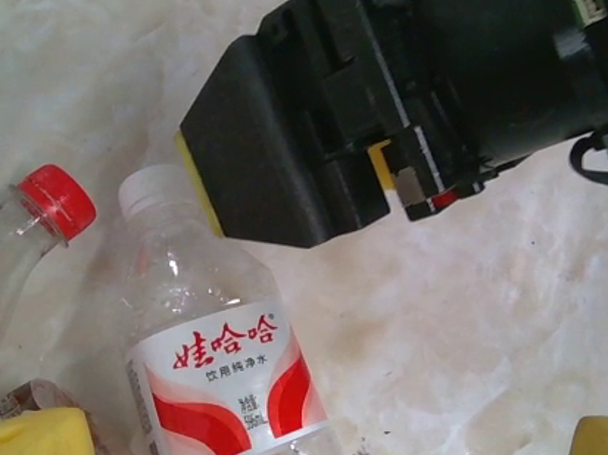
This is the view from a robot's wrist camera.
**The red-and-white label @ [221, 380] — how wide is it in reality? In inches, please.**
2.3 inches

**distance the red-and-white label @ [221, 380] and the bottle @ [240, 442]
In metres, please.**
0.020 metres

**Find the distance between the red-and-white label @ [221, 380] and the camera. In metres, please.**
0.189 metres

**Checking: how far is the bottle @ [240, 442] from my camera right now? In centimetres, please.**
18.2 centimetres

